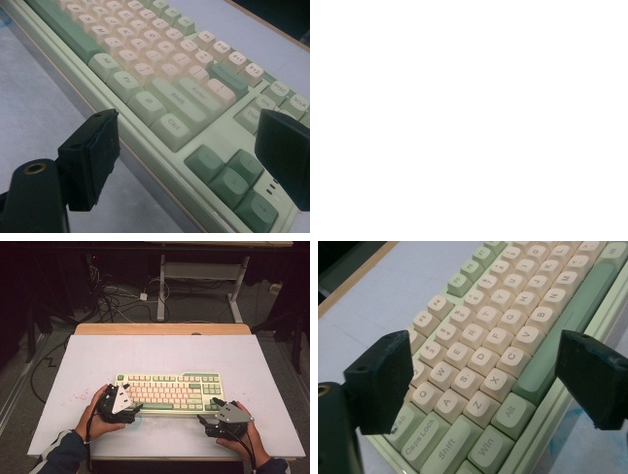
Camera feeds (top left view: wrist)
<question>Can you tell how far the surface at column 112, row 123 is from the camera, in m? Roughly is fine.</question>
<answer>Approximately 0.09 m.</answer>
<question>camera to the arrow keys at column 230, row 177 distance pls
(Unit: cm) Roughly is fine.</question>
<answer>Roughly 11 cm from the viewpoint.</answer>
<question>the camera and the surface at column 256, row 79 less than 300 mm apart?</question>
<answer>Yes.</answer>
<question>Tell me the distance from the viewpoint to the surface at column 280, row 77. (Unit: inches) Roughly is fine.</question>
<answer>Around 10 in.</answer>
